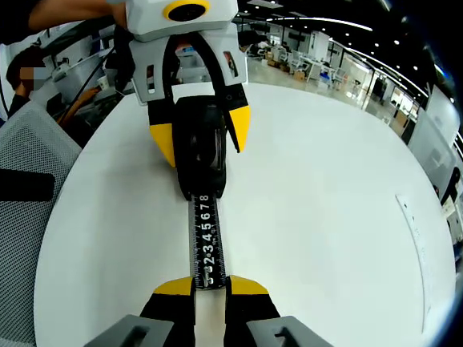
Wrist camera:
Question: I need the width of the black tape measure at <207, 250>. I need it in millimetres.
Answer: About 23 mm, judging by the image.

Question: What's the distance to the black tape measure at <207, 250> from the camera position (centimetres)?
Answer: It's about 12.9 cm away.

